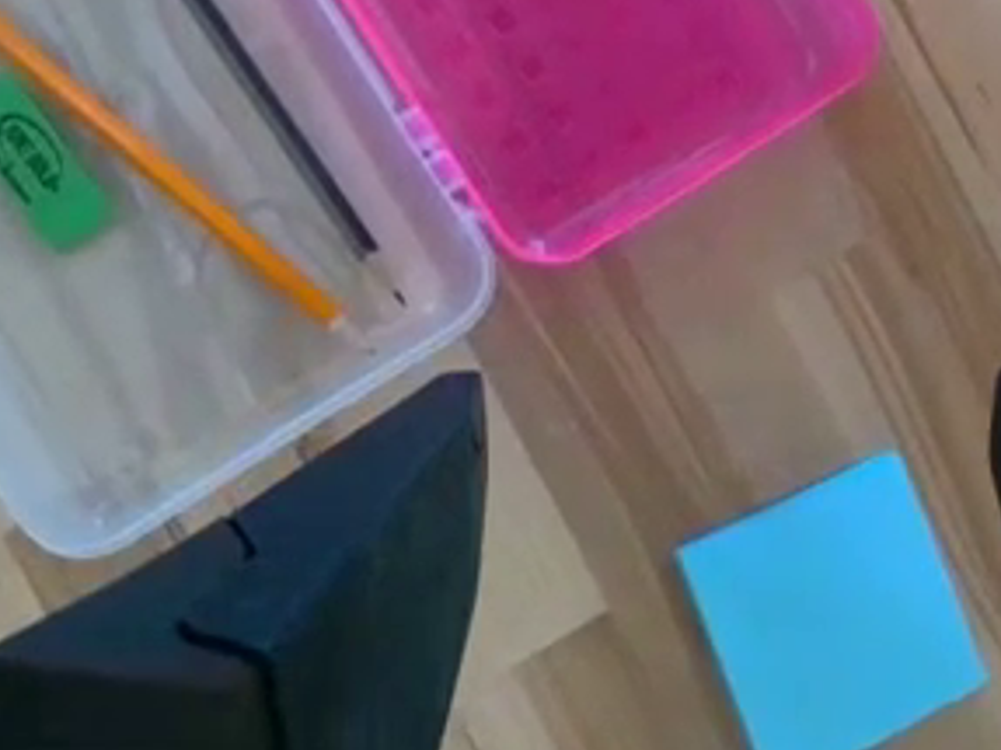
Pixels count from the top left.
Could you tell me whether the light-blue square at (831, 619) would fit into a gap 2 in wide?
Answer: no
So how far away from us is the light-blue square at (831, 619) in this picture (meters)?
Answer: 0.344 m
